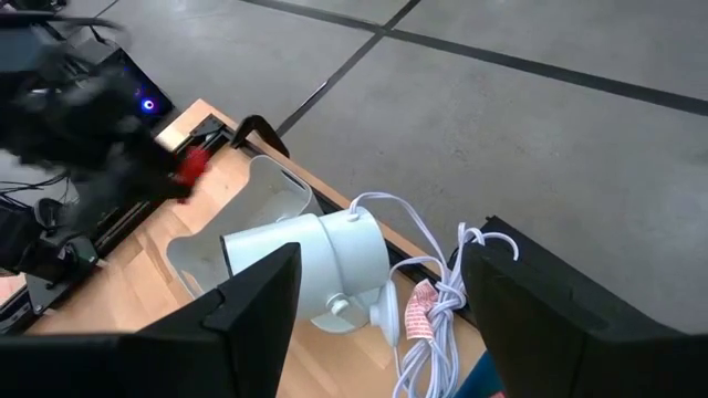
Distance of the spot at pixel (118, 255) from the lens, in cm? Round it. It's about 63 centimetres away.
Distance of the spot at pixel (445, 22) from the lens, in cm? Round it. It's about 208 centimetres away.
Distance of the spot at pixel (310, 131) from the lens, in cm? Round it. It's about 194 centimetres away.
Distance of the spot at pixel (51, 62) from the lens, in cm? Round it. It's about 27 centimetres away.
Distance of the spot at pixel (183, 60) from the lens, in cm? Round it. It's about 287 centimetres away.
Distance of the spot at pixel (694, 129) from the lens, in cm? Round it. It's about 129 centimetres away.
